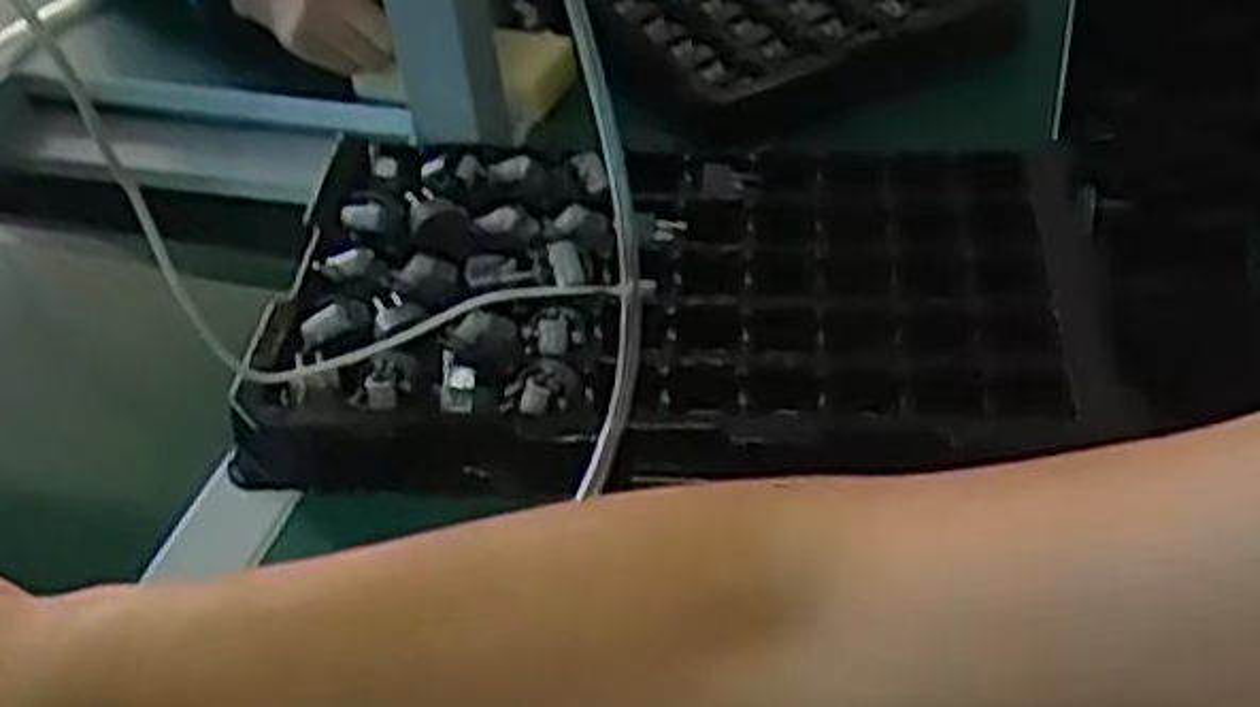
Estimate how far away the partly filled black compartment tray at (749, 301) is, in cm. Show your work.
Edges: (251, 340), (1109, 346)
True size: about 37.7 cm
Size in the image = sqrt((1109 - 251)^2 + (346 - 340)^2) = 858 px
Focal length: about 1340 px
Depth = focal length * true size / size in the image = 1340 * 37.7 / 858 = 58.9 cm
